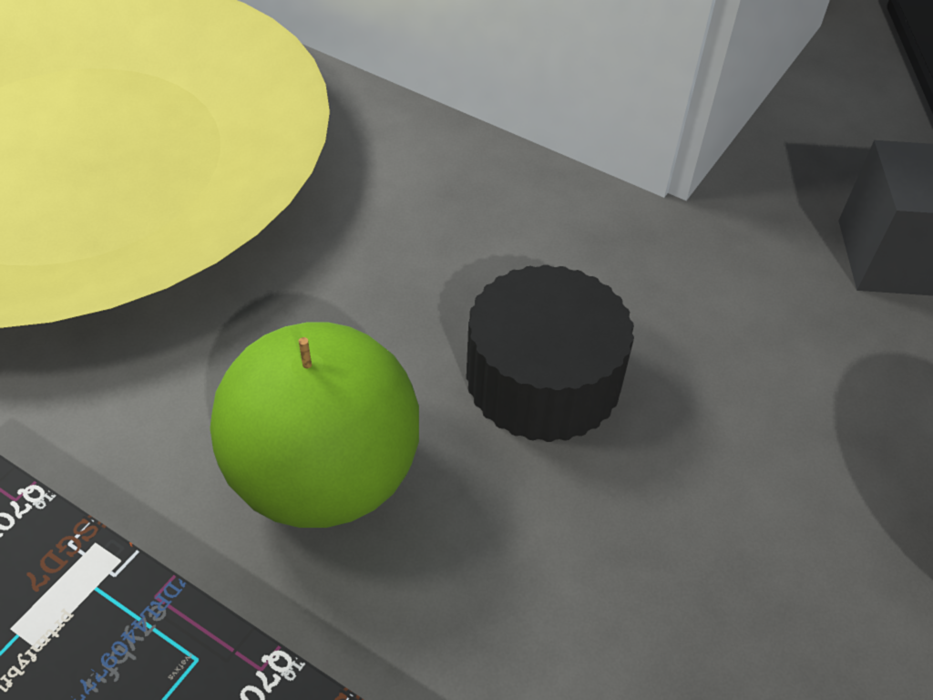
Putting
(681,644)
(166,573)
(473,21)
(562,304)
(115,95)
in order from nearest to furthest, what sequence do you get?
1. (166,573)
2. (681,644)
3. (562,304)
4. (473,21)
5. (115,95)

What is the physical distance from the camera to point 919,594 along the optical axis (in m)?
0.281

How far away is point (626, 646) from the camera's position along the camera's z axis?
10.58 inches

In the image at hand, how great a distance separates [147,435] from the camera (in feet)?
1.016

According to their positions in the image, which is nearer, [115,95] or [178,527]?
[178,527]

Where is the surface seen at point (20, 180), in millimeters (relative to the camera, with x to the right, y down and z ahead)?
(-178, -67, 380)

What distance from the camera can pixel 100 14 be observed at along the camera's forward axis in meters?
0.438

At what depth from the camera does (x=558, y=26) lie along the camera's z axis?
36.5 cm

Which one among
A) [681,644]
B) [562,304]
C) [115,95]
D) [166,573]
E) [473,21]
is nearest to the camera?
[166,573]

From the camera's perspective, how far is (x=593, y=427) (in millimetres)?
315

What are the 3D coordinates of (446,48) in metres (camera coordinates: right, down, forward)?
(-0.008, -0.128, 0.404)

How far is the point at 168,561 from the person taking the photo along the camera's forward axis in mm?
281

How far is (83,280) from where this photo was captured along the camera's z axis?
337 millimetres

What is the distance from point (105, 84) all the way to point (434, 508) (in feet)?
0.845

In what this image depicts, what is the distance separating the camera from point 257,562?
0.282 metres

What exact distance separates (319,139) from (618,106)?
11.8 cm

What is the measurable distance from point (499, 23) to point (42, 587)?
263 mm

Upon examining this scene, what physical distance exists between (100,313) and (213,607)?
14.3 centimetres

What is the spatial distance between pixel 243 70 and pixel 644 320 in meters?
0.209

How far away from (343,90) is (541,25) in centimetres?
10.5

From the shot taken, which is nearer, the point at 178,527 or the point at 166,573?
the point at 166,573

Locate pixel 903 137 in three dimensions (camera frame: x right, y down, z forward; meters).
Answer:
(0.192, -0.094, 0.420)

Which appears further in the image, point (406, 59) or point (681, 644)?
point (406, 59)
